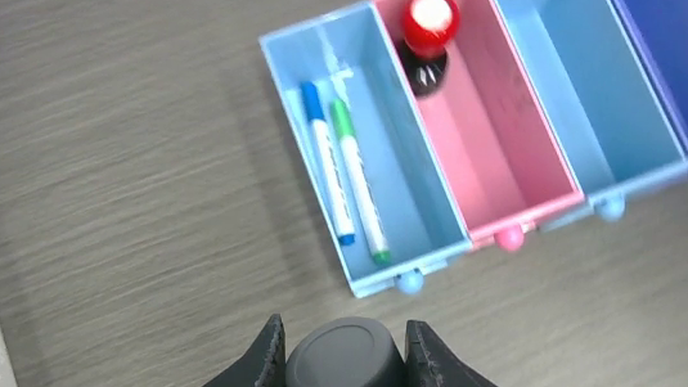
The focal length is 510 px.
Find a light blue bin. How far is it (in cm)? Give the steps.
Pixel: (342, 44)
Edges: (318, 17), (418, 288)
Span in pixels = √((418 - 318)² + (288 - 17)²) = 289 px
Actual span ≈ 18.1 cm
Depth = focal length · actual span / span in pixels = 510 · 18.1 / 289 = 31.9 cm
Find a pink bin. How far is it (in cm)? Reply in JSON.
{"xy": [497, 149], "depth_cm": 37.7}
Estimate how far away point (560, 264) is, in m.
0.371
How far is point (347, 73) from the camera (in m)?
0.379
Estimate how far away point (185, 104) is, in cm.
37.6
